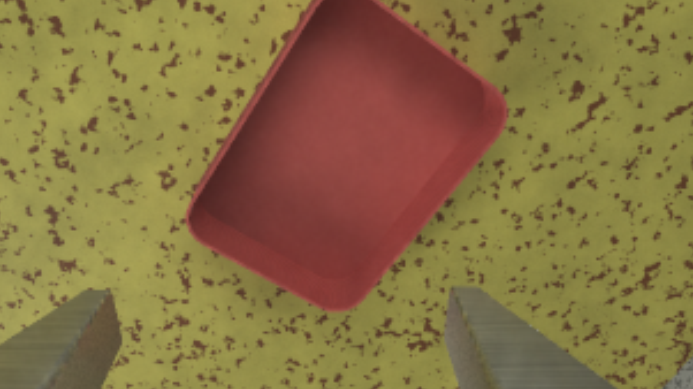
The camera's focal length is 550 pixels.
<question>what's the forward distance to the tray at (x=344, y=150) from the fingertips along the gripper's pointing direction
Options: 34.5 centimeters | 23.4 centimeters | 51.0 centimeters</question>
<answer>23.4 centimeters</answer>
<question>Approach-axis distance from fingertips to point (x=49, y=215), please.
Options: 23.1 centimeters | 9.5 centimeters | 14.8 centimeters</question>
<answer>23.1 centimeters</answer>
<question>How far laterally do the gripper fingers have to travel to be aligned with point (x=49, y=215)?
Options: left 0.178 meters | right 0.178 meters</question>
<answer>left 0.178 meters</answer>
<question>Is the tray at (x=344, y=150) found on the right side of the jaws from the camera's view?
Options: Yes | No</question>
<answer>Yes</answer>
